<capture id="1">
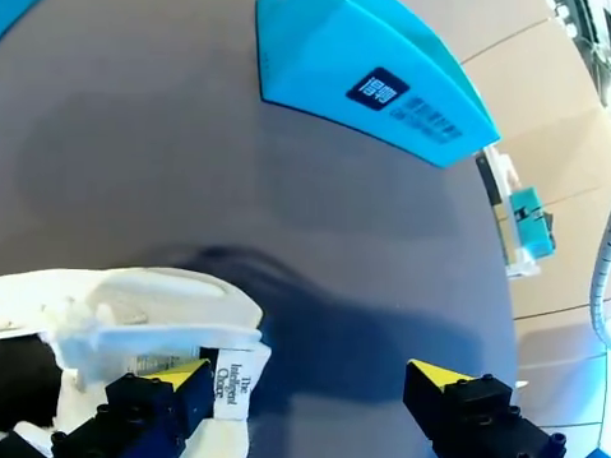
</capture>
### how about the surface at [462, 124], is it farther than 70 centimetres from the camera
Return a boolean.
False

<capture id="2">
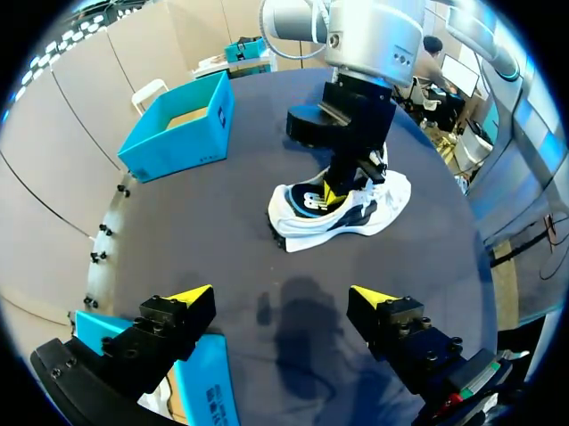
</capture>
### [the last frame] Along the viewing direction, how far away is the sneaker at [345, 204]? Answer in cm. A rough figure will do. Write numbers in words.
Twenty-five centimetres.

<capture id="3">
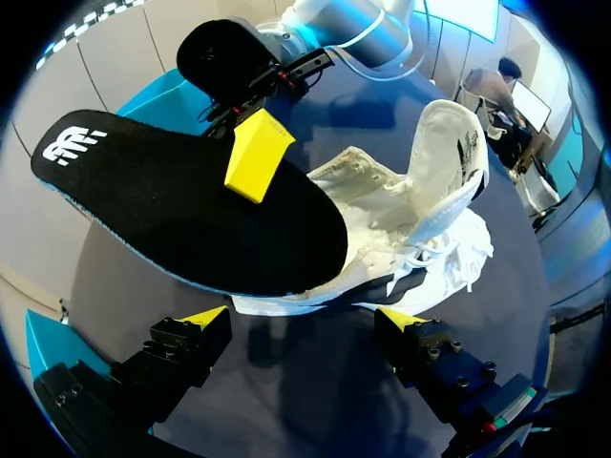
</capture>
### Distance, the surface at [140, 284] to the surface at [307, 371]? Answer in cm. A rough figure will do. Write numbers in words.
Twenty-four centimetres.

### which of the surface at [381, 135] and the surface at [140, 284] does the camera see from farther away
The surface at [381, 135].

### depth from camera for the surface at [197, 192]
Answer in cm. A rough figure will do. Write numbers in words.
Seven centimetres.

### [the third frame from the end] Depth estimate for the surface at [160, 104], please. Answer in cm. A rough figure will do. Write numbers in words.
Twenty centimetres.

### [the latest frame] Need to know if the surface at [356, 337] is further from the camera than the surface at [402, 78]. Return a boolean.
False

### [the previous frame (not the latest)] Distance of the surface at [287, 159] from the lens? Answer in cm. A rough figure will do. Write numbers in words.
Forty-four centimetres.

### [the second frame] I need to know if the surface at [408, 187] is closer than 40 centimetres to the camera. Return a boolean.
True

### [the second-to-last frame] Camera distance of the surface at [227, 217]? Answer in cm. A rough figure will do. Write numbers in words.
Thirty-eight centimetres.

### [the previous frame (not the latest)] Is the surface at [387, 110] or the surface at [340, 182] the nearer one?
The surface at [387, 110].

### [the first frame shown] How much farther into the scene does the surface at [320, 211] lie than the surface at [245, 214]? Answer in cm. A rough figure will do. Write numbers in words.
Four centimetres.

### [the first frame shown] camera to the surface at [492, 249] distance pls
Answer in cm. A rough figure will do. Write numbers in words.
Fifty-three centimetres.

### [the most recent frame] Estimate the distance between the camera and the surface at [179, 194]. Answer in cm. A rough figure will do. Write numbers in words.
Seven centimetres.

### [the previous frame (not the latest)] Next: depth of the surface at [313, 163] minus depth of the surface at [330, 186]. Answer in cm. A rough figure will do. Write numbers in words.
Sixteen centimetres.

